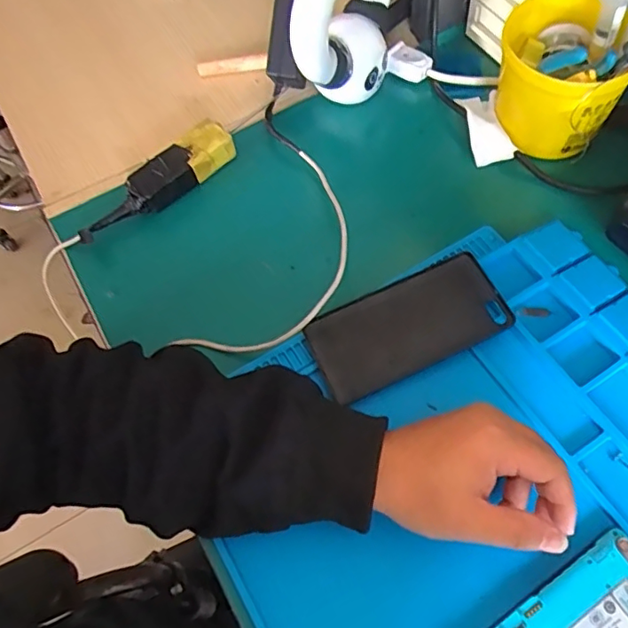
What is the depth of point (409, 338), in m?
0.403
